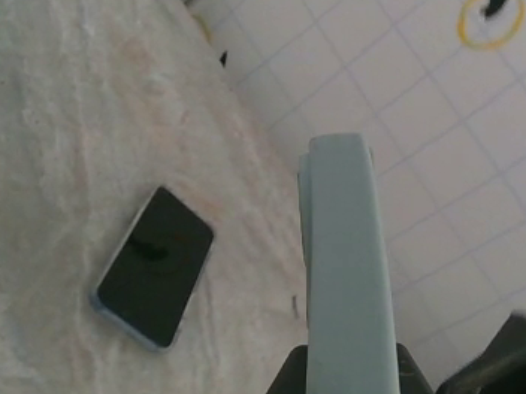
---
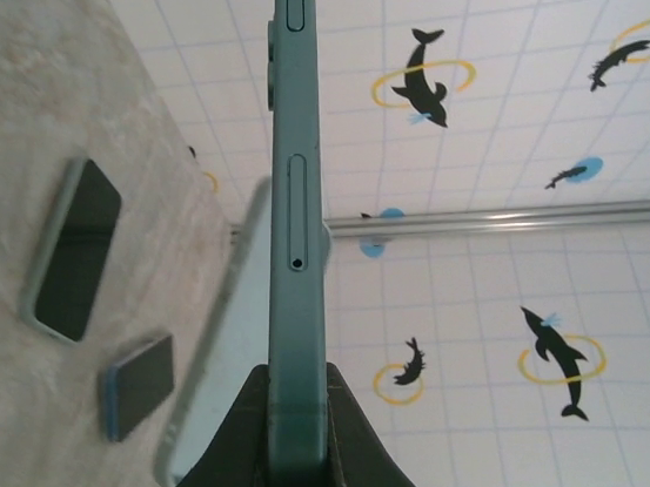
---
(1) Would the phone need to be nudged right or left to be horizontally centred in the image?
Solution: right
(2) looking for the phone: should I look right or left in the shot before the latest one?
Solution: left
